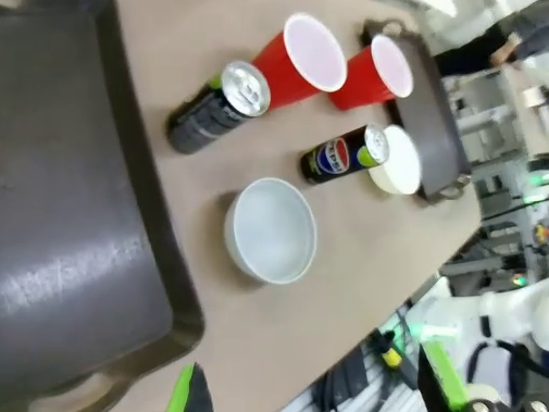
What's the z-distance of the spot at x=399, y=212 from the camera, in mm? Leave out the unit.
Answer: 678
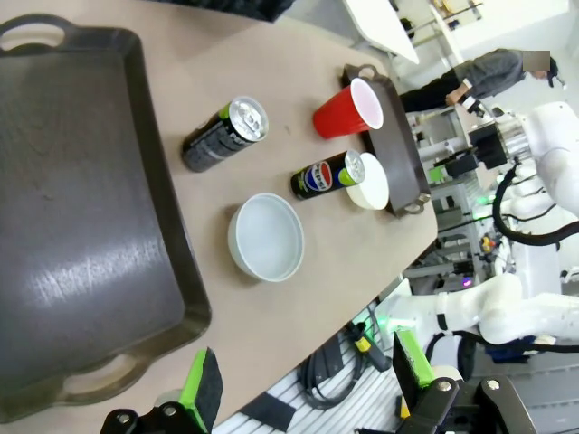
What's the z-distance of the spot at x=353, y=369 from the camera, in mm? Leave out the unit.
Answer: 769
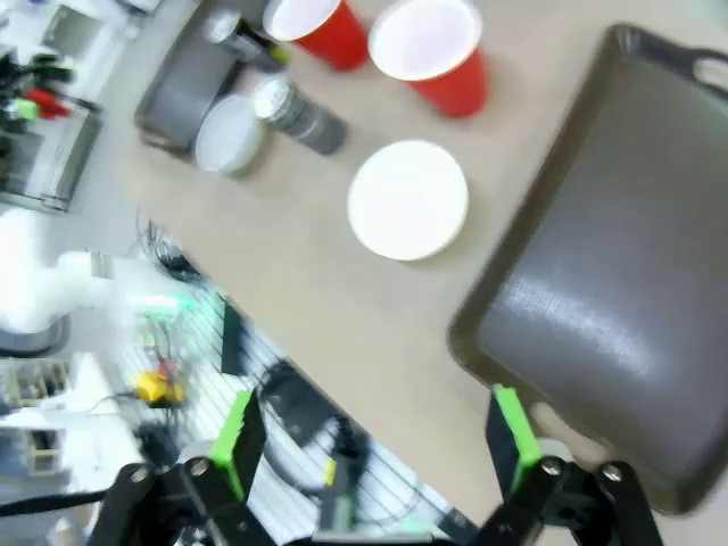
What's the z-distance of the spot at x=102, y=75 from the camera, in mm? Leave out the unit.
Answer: 3187
